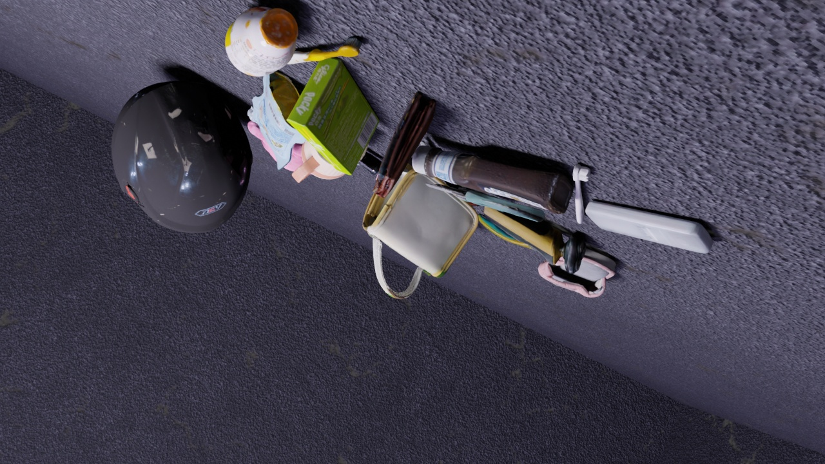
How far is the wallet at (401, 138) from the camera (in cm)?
67.4
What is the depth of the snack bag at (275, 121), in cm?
86.0
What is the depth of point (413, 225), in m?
0.84
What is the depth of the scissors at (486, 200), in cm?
78.1
